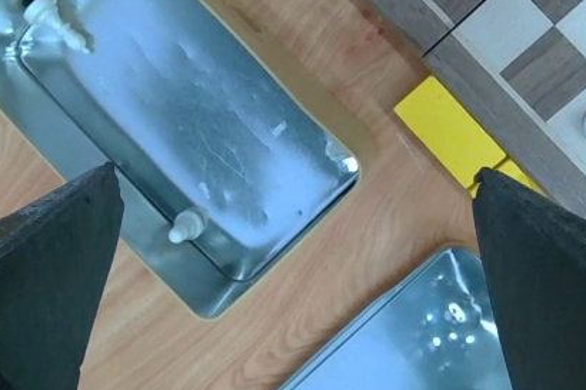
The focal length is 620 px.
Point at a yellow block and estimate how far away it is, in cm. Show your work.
Pixel: (449, 133)
Edge pixels: (447, 169), (487, 132)
Size in pixels = √((487 - 447)² + (169 - 132)²) = 54 px
Physical size ≈ 2.5 cm
Distance from the camera = focal length · physical size / size in pixels = 620 · 2.5 / 54 = 28.7 cm
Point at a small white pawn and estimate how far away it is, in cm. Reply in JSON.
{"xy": [183, 227], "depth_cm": 32.7}
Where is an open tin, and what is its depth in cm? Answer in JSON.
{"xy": [172, 117], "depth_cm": 33.9}
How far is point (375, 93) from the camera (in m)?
0.31
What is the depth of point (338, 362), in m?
0.34
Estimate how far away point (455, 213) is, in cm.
31.2
